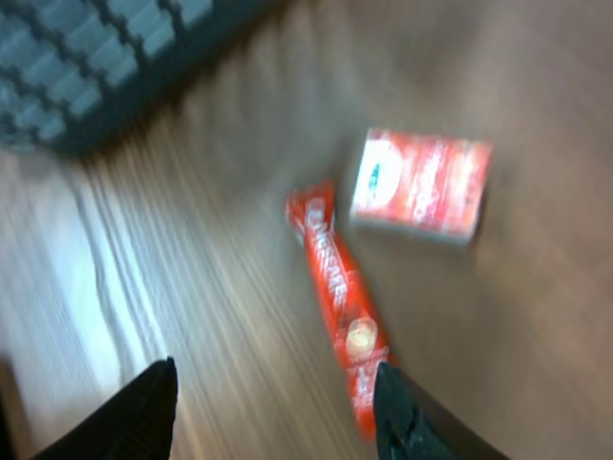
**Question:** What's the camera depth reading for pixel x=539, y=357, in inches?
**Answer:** about 9.6 inches

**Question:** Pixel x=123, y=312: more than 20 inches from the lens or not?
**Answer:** no

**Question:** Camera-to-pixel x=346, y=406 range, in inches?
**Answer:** about 10.1 inches

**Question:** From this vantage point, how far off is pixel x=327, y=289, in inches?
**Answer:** about 10.6 inches

